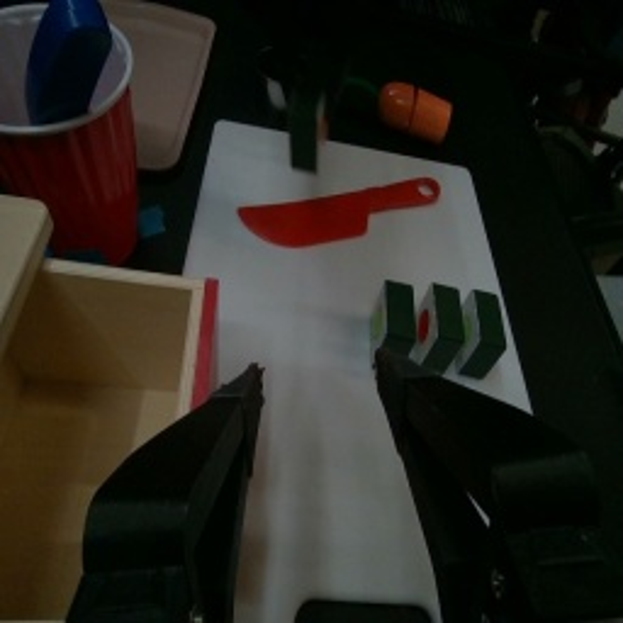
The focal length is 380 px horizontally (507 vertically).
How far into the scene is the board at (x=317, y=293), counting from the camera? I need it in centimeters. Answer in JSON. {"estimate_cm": 29.9}
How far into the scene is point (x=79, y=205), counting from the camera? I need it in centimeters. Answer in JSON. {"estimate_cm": 22.2}
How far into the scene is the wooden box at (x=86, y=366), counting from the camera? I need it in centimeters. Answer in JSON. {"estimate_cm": 21.7}
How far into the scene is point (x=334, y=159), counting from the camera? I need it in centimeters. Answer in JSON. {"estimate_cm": 37.2}
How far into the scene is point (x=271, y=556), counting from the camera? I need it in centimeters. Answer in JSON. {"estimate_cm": 21.6}
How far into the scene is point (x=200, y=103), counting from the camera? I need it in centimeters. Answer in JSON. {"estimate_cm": 38.0}
